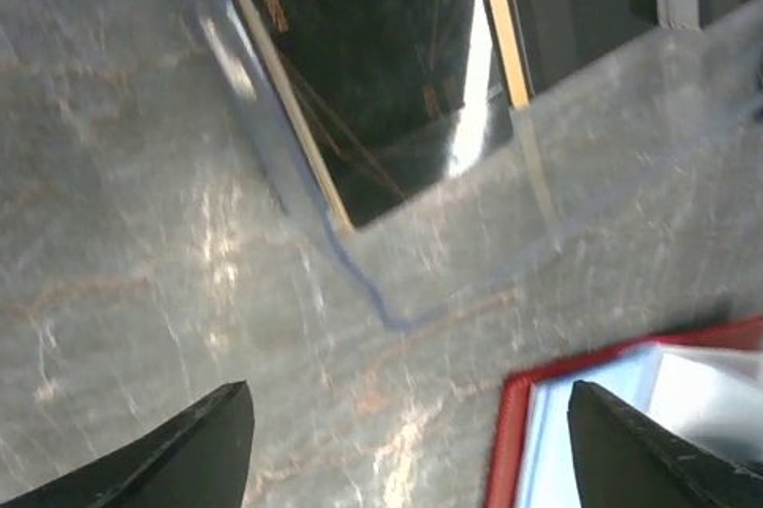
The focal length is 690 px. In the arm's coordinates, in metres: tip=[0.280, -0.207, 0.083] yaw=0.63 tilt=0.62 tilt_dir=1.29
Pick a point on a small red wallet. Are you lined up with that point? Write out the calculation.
Small red wallet: at (741, 334)
Going straight down, the gripper lands at: (288, 267)
Gap right in the picture ≈ 0.231 m
Gap up in the picture ≈ -0.092 m
Picture right, in the arm's axes = (cos(yaw), sin(yaw)) = (cos(0.63), sin(0.63)) = (0.808, 0.589)
Picture up, in the arm's axes = (-sin(yaw), cos(yaw)) = (-0.589, 0.808)
Move = gap right * picture right + gap up * picture up = 0.231 * (0.808, 0.589) + (-0.092) * (-0.589, 0.808) = (0.241, 0.062) m
Goal = tip + move = (0.280, -0.207) + (0.241, 0.062) = (0.521, -0.145) m
Distance to move = sqrt(0.241^2 + 0.062^2) = 0.249 m
Lined up (within 0.02 m)? 0.249 >= 0.02, so no
